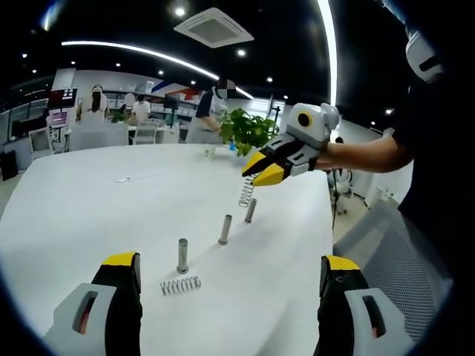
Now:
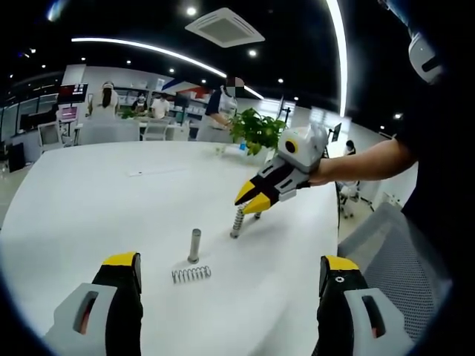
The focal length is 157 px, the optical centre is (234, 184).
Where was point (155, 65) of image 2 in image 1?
[145, 67]
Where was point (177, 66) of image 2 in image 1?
[166, 68]
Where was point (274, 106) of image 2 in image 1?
[264, 105]
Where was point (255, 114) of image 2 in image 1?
[244, 114]
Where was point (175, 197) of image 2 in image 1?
[163, 203]
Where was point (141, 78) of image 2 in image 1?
[130, 80]
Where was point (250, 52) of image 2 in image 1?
[239, 51]
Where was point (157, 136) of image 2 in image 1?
[147, 140]
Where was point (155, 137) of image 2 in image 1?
[145, 140]
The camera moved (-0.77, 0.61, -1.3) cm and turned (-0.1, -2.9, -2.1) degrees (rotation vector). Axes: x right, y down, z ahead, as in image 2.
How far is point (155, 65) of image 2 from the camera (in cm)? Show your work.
Match in image 1: (145, 67)
Lens distortion: too large to triangulate
Estimated depth ≈ 334.1 cm
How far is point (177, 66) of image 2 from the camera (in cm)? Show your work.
Match in image 1: (166, 68)
Lens distortion: too large to triangulate
Estimated depth ≈ 378.0 cm
